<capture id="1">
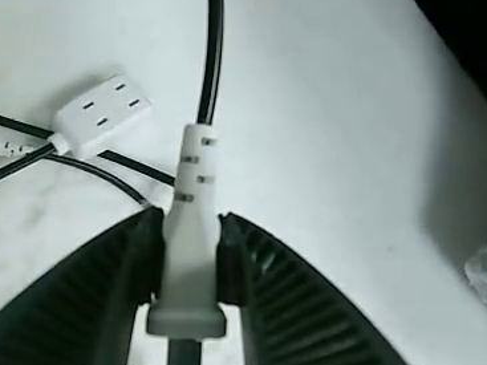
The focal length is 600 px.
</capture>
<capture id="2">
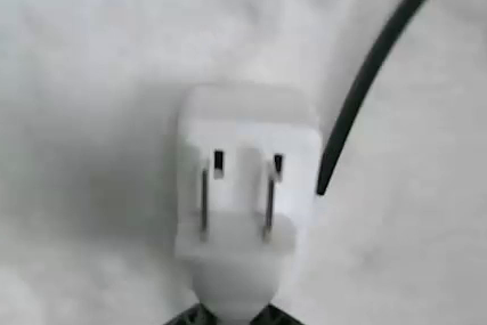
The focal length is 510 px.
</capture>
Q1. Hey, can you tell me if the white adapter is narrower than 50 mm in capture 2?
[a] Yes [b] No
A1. [a]

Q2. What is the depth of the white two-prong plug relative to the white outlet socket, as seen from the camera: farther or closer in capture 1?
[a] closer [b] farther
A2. [a]

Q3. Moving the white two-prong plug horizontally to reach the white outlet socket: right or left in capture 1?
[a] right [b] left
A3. [b]

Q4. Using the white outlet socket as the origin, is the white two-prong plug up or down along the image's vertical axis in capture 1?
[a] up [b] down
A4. [b]

